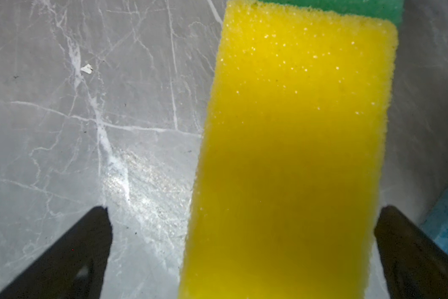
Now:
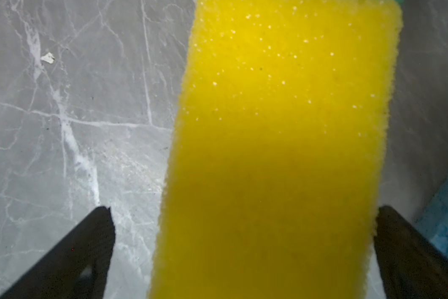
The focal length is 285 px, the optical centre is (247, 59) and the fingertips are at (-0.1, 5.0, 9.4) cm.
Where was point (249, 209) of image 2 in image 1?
[267, 199]
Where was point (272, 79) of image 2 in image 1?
[287, 89]
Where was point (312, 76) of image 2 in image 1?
[321, 86]
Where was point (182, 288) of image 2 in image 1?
[209, 270]
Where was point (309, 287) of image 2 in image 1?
[318, 268]
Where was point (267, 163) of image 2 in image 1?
[282, 160]
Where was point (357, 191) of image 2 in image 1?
[360, 185]
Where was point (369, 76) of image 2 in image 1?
[370, 87]
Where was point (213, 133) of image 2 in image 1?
[236, 134]
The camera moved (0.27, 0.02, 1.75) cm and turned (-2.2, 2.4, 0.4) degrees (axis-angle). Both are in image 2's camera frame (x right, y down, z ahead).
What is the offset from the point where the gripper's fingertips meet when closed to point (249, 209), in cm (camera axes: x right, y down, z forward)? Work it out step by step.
Same point in image 1: (267, 199)
Lens distortion: small
Corrected for the turn = (267, 199) rotated by (2.2, -2.4, -0.4) degrees = (256, 185)
Parallax in y = 185 - 209 = -24 px
Pixels from centre = 185 - 59 = 126 px
Depth = (focal length * move down - pixels from centre * move ahead) / parallax = (285 * 0.02 - 126 * 1.75) / (-24) = (5.7 - 220.5) / (-24) = -214.8 / (-24) = 9.0 cm
Right of the camera ~ 0.1 cm
Down from the camera ~ 4.4 cm
Offset = (right, down, depth) - fingertips = (0.1, 4.4, 9.0) - (-0.1, 5.0, 9.4) = (0.2, -0.6, -0.4) cm
Is that point where the fingertips would close? yes
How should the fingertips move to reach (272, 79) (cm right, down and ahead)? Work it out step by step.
Same point in image 1: (287, 89)
Lens distortion: small
Corrected for the turn = (287, 89) rotated by (2.2, -2.4, -0.4) degrees = (275, 78)
Parallax in x = 275 - 272 = 3 px, too small to triangulate
Estimated depth ~ 9.1 cm
Right of the camera = (x - centre x) * depth / focal length = (272 - 247) * 9.1 / 285 = 0.8 cm
Down from the camera = (y - centre y) * depth / focal length = (79 - 59) * 9.1 / 285 = 0.6 cm
Offset = (right, down, depth) - fingertips = (0.8, 0.6, 9.1) - (-0.1, 5.0, 9.4) = (0.9, -4.4, -0.3) cm
Is that point where the fingertips would close? no
